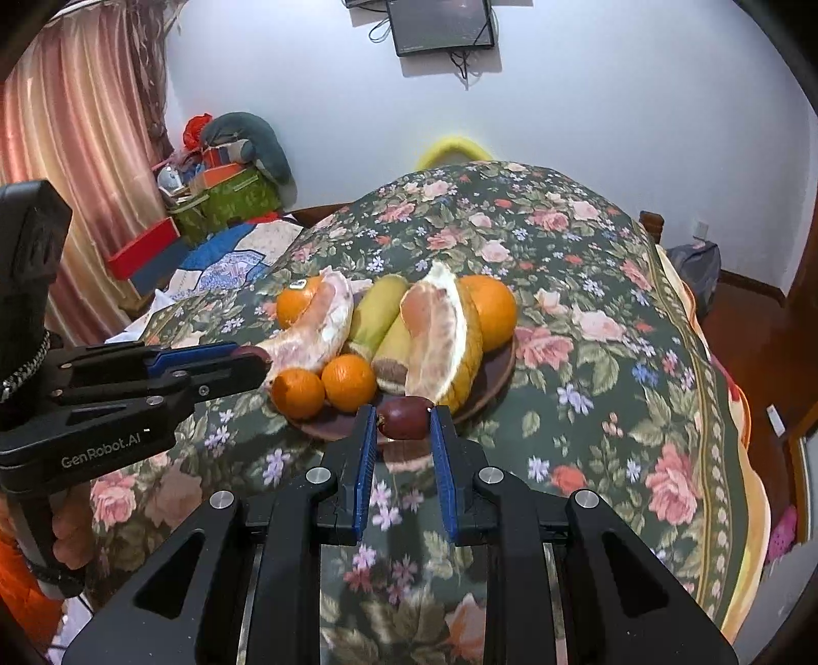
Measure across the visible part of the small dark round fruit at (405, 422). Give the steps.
Physical size ≈ 1.7 cm
Endpoints: (405, 396), (405, 439)
Size in the image = 439 - 396 = 43 px
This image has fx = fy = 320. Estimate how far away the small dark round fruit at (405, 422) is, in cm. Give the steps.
Distance = focal length * physical size / size in the image = 320 * 1.7 / 43 = 12.7 cm
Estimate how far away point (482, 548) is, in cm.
13.3
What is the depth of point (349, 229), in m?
0.525
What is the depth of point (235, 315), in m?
0.325
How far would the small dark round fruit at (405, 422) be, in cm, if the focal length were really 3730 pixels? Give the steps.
Distance = focal length * physical size / size in the image = 3730 * 1.7 / 43 = 147.5 cm
